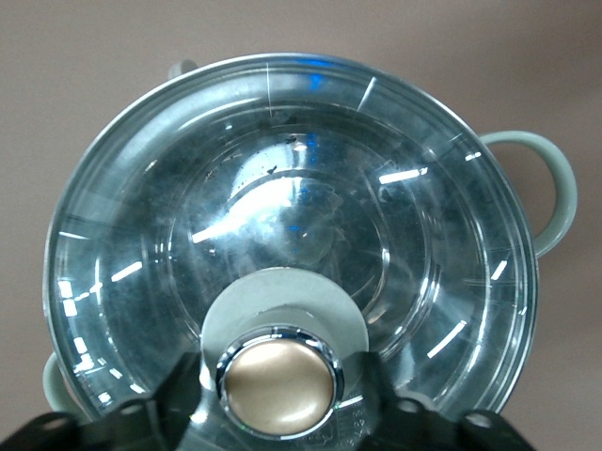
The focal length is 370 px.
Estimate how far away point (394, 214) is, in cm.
19.6
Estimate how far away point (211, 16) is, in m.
0.286
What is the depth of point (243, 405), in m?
0.126
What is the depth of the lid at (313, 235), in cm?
17.6
